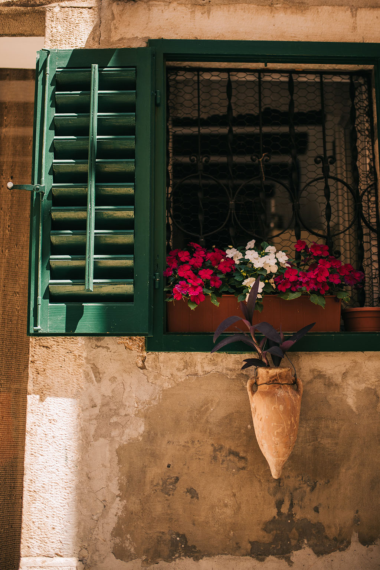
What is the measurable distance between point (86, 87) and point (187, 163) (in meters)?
0.81

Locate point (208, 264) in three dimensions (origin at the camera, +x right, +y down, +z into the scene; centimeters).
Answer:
(10, -11, 235)

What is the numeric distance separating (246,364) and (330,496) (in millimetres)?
833

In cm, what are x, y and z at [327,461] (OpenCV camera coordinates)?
(71, 90, 221)

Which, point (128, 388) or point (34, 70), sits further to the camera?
point (34, 70)

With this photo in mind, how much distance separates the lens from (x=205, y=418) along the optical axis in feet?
7.31

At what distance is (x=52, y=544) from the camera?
2.12 meters

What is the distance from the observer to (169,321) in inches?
90.6

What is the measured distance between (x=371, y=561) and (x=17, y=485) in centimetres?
196

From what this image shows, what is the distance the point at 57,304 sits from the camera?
209 cm

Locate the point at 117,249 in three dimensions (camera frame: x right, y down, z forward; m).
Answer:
(-0.36, -0.18, 2.13)

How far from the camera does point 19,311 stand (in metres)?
2.72

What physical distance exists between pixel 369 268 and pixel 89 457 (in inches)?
78.5

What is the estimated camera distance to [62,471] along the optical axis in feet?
7.12

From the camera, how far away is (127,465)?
2184 mm

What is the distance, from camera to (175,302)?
7.50 ft

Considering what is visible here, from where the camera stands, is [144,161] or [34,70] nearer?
[144,161]

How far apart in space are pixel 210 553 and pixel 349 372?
1.14 metres

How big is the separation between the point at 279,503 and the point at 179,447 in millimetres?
577

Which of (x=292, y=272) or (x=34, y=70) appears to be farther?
(x=34, y=70)

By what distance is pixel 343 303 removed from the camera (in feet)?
9.20
